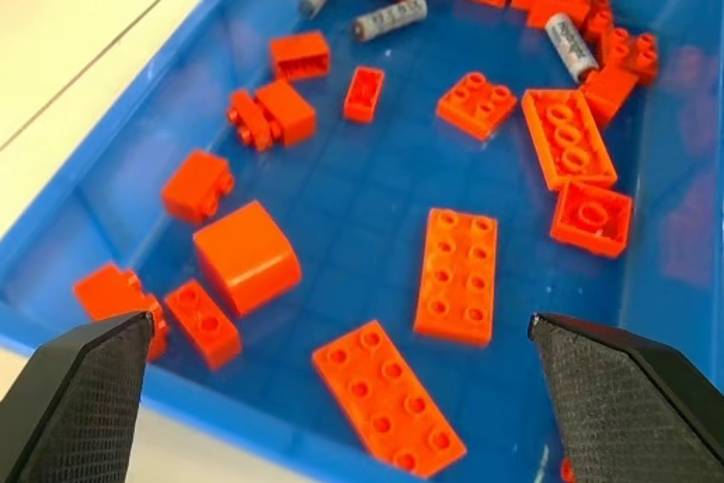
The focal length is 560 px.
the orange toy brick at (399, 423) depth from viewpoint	20.1 cm
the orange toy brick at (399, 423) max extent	5.9 cm
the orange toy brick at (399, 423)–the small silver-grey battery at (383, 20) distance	23.3 cm
